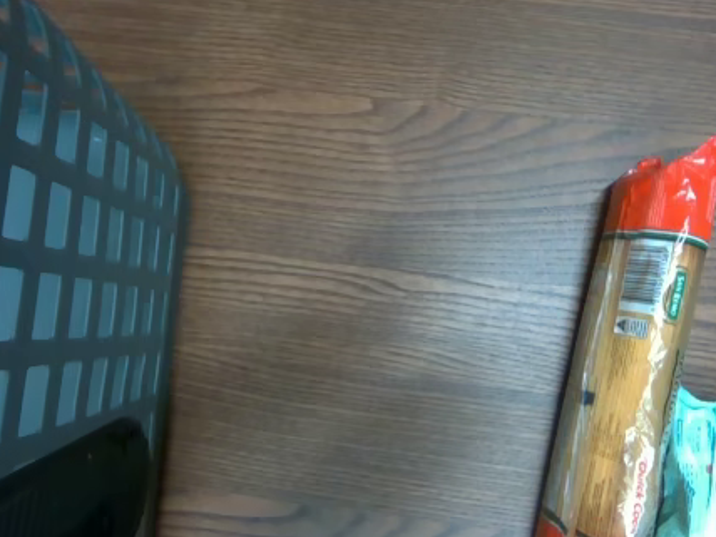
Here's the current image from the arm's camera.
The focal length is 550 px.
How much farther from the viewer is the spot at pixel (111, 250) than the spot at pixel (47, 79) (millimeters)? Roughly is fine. 59 millimeters
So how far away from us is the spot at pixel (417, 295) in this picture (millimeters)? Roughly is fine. 369 millimeters
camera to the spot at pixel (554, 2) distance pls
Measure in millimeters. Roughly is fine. 381 millimeters
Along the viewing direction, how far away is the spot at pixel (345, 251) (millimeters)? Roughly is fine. 379 millimeters
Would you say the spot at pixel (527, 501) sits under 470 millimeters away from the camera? yes
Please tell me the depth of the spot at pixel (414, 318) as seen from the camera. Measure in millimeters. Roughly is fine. 368 millimeters
